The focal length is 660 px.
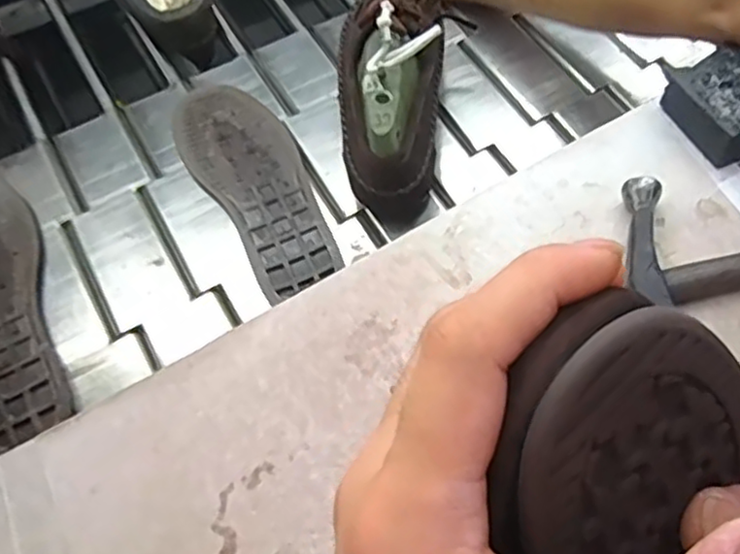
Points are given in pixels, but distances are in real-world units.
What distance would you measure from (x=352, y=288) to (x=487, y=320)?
32.6cm

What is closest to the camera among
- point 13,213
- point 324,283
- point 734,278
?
point 734,278

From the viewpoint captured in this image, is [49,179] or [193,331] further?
[49,179]

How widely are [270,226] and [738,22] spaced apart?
0.39 metres

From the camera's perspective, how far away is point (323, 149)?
604mm

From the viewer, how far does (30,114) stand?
0.67m

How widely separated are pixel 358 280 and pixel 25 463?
0.742 ft

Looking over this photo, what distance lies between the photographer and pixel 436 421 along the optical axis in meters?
0.14

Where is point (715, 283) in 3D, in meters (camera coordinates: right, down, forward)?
(0.227, 0.004, 0.404)

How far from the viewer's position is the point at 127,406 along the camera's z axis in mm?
445

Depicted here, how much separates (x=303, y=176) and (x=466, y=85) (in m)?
0.18

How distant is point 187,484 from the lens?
1.333 feet

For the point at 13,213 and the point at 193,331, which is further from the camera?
the point at 13,213

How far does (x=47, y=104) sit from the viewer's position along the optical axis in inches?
39.05

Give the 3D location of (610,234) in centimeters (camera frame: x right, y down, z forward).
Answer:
(17.3, -3.1, 45.8)

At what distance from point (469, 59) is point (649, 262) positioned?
31.1 cm

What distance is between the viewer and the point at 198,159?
61.0cm

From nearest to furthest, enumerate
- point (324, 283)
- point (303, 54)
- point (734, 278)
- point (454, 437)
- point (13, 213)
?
point (454, 437)
point (734, 278)
point (324, 283)
point (13, 213)
point (303, 54)

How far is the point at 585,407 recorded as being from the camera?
0.14 meters

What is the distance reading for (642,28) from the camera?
1.726 feet

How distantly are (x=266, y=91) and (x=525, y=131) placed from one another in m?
0.24

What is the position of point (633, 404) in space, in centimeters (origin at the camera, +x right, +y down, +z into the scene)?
(6.0, 2.9, 14.2)

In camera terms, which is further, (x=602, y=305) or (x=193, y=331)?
(x=193, y=331)
